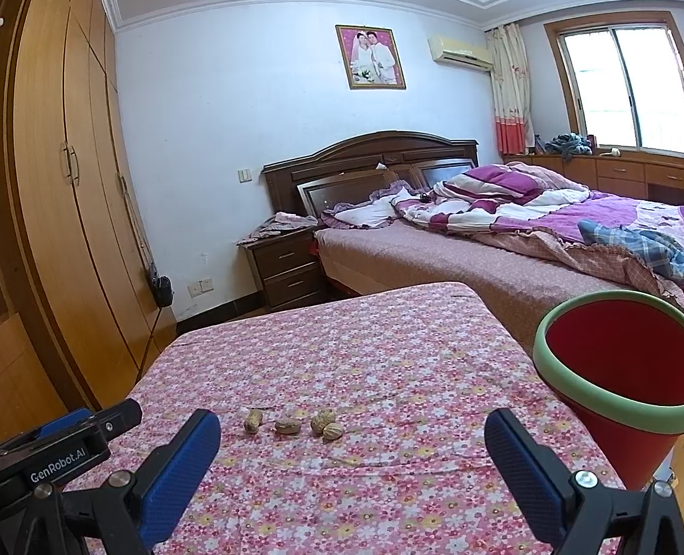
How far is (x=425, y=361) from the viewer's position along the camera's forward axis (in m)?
0.354

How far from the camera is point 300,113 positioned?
2217 millimetres

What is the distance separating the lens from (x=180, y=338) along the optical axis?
59.0 centimetres

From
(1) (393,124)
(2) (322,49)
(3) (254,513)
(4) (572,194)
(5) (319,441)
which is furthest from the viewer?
(1) (393,124)

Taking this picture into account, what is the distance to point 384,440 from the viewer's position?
25.4 centimetres

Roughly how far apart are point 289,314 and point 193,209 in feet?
5.922

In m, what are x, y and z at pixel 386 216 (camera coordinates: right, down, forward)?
(0.286, -0.403, 2.076)

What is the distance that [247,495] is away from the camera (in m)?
0.216

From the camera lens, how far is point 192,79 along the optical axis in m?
1.827

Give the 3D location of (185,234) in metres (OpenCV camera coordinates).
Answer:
(-1.070, -0.320, 2.030)

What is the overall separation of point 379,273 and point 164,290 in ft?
3.916

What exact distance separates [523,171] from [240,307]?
208.5cm

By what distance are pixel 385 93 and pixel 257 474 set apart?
2.900 metres

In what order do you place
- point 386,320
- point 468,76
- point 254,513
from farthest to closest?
1. point 468,76
2. point 386,320
3. point 254,513

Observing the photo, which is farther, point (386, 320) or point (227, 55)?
point (227, 55)

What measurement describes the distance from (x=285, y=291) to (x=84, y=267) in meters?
1.361

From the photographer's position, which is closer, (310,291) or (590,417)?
(590,417)

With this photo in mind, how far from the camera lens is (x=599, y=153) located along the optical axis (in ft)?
7.495

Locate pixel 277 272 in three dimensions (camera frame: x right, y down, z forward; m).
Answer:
(-0.403, -0.035, 2.004)

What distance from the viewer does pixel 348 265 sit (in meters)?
1.731

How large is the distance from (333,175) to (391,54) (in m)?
1.368

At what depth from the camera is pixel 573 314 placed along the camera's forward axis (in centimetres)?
35.1

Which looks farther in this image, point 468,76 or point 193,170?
point 468,76
